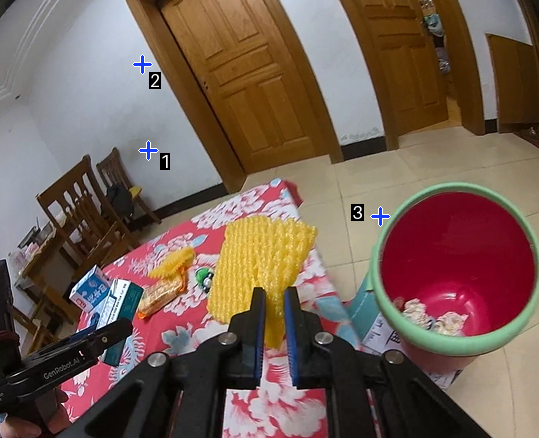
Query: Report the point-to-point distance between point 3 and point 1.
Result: 74.2 inches
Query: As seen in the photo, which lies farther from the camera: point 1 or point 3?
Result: point 1
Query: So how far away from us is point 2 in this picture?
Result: 52.2 inches
